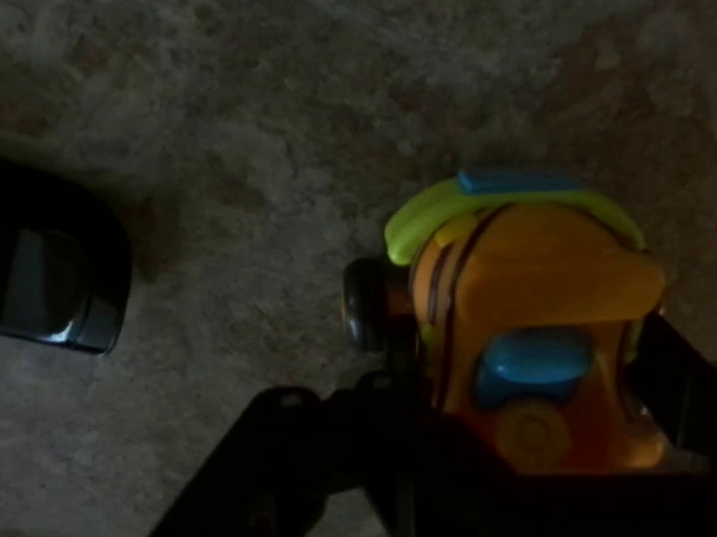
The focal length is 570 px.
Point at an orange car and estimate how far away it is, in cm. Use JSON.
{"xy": [503, 302], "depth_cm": 13.2}
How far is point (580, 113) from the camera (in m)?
0.18
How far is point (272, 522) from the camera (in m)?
0.09
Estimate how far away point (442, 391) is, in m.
0.14
